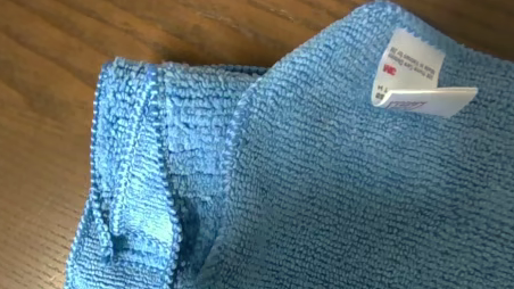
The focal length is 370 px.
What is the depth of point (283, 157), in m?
0.110
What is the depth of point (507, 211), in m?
0.110
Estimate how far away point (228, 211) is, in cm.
11.0
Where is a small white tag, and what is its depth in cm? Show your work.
Position in the image: (406, 91)
Opposite edges: (380, 62), (464, 104)
Size in the image = √((464 − 380)² + (104 − 62)²) = 94 px
Real size ≈ 2.8 cm
Distance = focal length × real size / size in the image = 370 × 2.8 / 94 = 11.0 cm
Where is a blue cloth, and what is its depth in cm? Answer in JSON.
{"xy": [284, 195], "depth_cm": 11.1}
